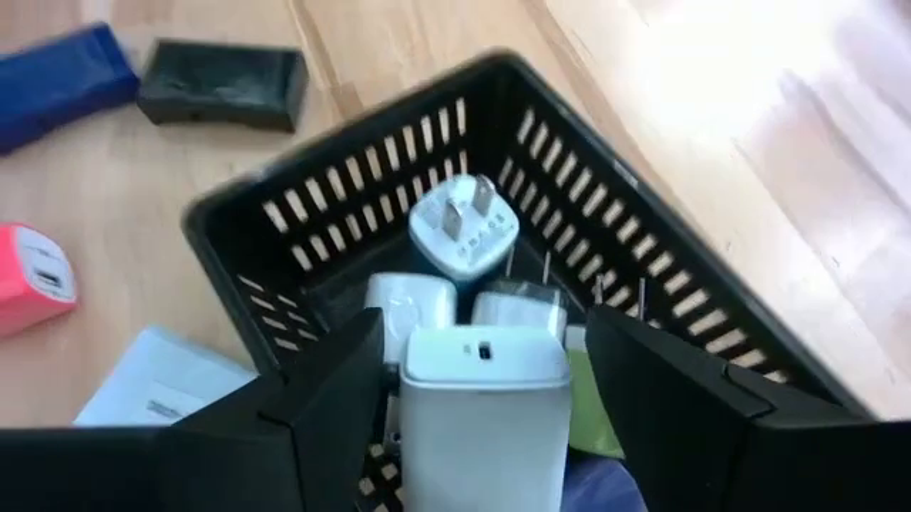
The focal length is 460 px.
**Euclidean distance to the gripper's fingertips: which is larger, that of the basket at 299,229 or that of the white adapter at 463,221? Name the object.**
the basket

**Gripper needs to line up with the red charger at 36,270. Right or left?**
left

